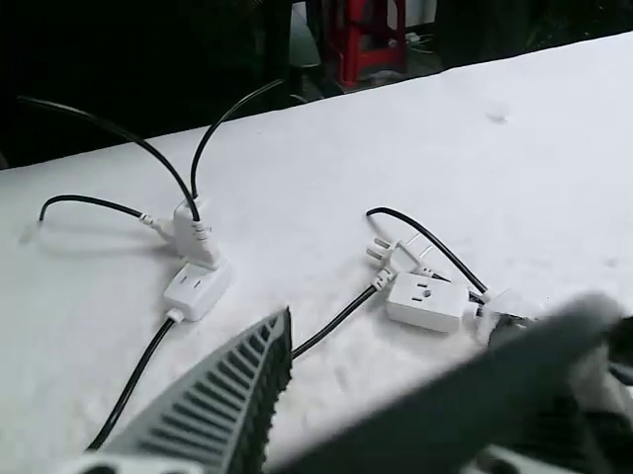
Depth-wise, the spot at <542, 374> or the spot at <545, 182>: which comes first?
It looks like the spot at <542, 374> is nearer.
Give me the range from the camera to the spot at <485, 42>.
Looks like 146.2 cm.
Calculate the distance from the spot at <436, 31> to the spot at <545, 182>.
roughly 153.5 cm
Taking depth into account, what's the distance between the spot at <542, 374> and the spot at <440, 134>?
approx 33.1 cm
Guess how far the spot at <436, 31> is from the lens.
The spot at <436, 31> sits about 169.0 cm away.
